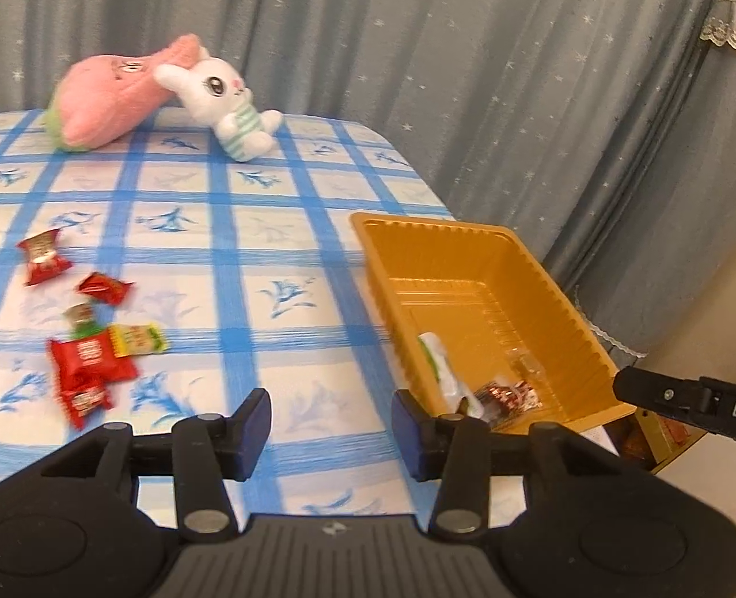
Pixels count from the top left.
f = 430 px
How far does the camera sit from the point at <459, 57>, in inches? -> Looks like 31.8 in.
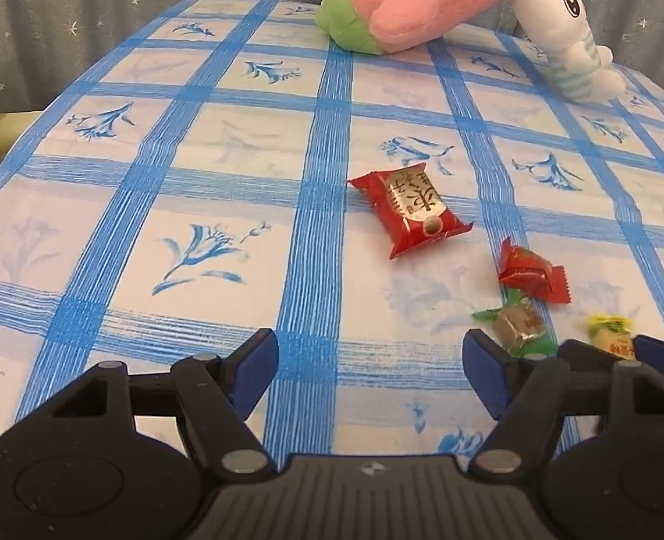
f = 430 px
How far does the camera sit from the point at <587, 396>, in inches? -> Looks like 3.2 in.
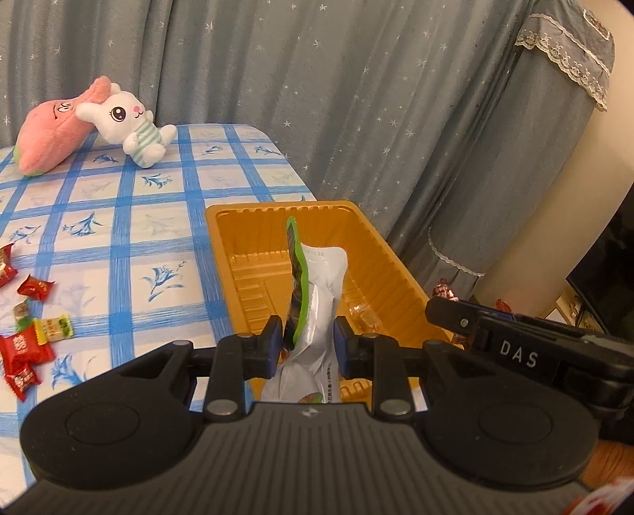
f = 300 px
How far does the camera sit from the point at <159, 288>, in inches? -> Looks like 12.2 in.
